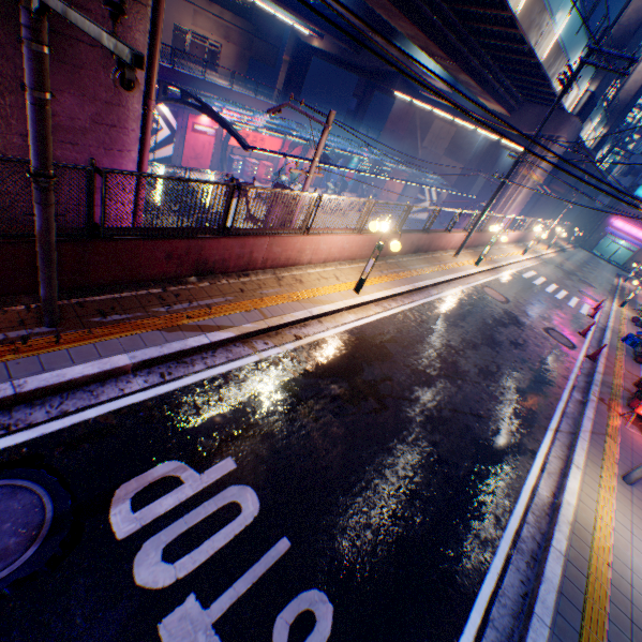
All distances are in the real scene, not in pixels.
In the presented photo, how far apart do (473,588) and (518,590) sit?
820 millimetres

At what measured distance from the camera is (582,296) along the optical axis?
76.5 ft

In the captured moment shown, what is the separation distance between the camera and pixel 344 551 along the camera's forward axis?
465cm

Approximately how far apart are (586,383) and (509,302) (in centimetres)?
503

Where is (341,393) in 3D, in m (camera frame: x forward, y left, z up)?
(6.98, -0.42, -1.47)

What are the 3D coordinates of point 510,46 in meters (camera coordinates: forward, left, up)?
(16.31, -9.27, 13.41)

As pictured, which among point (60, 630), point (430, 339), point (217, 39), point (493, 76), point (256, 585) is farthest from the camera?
point (217, 39)

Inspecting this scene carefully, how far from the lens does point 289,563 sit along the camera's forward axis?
431 centimetres

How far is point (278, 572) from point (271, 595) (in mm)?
228

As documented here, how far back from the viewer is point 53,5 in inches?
114

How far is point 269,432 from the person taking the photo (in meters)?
5.65

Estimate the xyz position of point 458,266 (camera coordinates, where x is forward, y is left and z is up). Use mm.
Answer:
(16658, -6739, 2695)

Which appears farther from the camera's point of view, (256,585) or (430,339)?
(430,339)

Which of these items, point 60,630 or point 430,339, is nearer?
point 60,630

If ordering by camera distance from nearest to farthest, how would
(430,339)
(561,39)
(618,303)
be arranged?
(430,339) < (561,39) < (618,303)

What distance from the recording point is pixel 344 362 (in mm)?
7799

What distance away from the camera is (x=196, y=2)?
39.5 m

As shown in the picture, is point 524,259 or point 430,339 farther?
point 524,259

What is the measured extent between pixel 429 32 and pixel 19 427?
20212 millimetres

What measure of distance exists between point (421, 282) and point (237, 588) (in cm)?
1126

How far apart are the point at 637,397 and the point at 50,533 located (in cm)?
1532

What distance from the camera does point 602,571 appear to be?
5.67 meters

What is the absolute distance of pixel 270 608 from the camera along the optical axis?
12.8 ft
